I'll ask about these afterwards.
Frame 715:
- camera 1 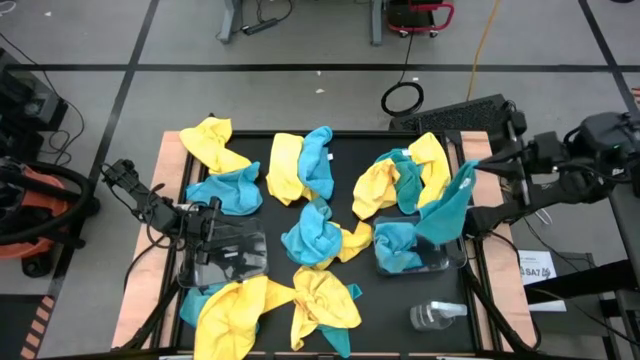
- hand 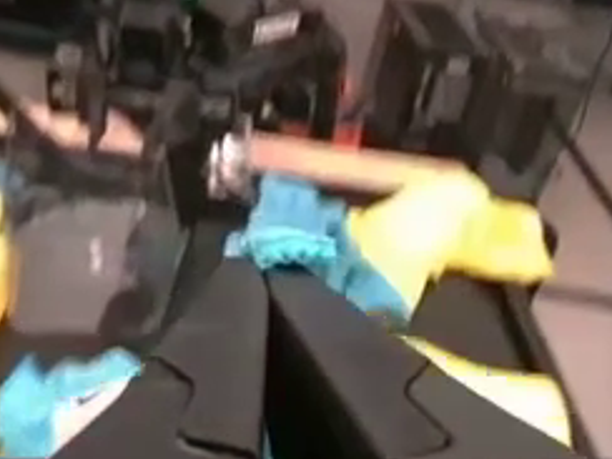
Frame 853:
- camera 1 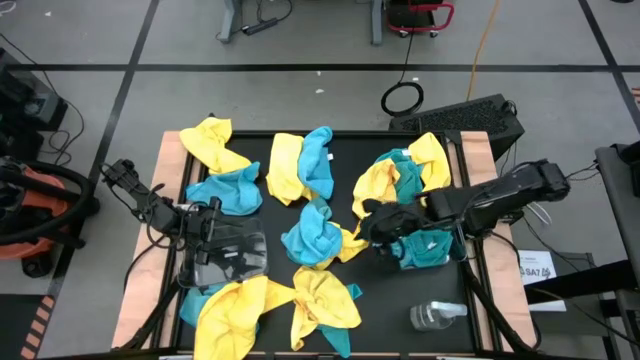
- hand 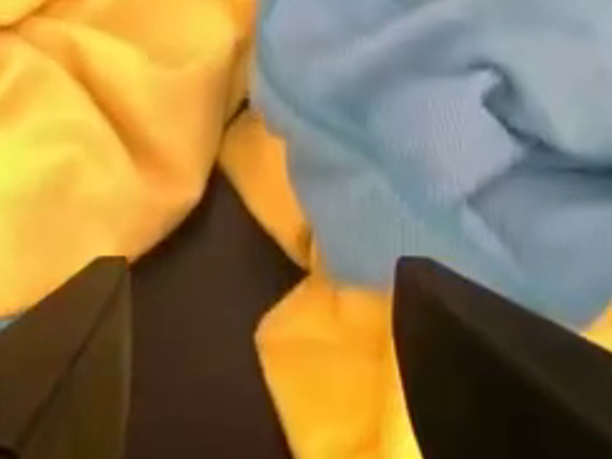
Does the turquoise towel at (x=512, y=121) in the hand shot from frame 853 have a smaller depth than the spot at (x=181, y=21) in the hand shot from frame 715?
Yes.
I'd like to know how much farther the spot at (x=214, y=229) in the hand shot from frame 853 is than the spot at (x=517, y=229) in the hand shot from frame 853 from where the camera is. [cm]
5.1 cm.
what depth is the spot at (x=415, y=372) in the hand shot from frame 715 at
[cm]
7.6 cm.
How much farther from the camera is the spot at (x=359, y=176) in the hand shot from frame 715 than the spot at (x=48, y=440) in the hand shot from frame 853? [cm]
101.4 cm.
